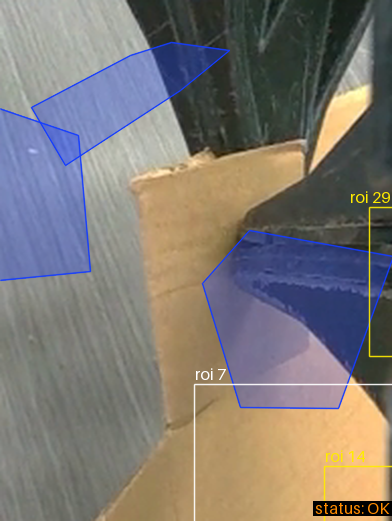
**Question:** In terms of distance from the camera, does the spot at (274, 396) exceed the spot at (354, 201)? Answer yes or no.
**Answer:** yes

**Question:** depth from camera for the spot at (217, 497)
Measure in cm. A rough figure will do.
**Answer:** 16

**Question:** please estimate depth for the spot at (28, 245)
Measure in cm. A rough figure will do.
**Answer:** 33

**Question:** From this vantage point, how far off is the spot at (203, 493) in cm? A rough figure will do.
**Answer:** 15

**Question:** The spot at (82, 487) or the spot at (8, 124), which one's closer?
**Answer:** spot at (82, 487)

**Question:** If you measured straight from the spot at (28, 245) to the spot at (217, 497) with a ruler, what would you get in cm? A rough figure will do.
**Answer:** 19

